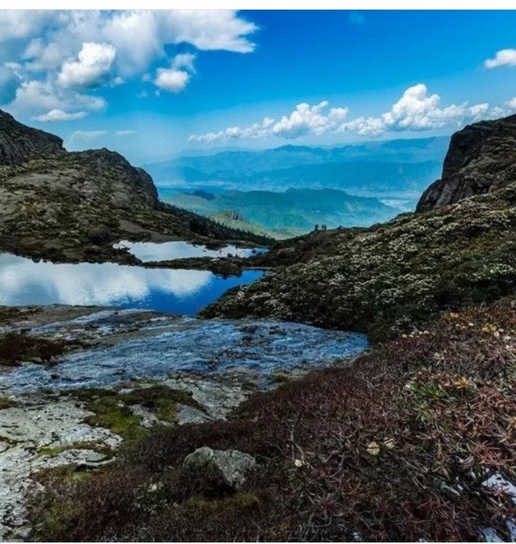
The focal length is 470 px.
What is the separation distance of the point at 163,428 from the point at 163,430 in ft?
3.32

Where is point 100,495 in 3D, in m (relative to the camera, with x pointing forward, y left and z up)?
(9.47, 3.21, -4.54)

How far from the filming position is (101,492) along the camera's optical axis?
9.65 m

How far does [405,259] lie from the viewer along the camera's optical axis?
42438mm

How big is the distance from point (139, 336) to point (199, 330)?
4625mm

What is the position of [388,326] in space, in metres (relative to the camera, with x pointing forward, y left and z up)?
(30.09, -8.42, -3.55)

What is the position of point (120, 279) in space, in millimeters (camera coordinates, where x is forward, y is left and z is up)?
(79750, 23558, -1244)

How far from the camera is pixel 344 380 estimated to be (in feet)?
46.2

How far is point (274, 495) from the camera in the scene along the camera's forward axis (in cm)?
771

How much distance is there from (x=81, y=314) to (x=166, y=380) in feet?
90.0

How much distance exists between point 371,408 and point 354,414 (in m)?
0.28

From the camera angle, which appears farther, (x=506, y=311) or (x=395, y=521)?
(x=506, y=311)

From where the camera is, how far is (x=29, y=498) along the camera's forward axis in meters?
10.8

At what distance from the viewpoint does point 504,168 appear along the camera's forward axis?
72312mm

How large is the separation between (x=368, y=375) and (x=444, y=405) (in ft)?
16.6

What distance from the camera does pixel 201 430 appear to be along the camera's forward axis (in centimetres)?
1402

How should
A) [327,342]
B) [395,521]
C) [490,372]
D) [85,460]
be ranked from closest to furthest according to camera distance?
[395,521] → [490,372] → [85,460] → [327,342]

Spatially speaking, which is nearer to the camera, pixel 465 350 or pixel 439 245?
pixel 465 350

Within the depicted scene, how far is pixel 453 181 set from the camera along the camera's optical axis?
79.3 metres

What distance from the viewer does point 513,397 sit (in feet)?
20.4

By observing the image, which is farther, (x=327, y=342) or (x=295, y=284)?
(x=295, y=284)

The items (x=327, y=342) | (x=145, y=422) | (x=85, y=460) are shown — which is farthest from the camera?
(x=327, y=342)

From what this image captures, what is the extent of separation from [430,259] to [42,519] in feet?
119
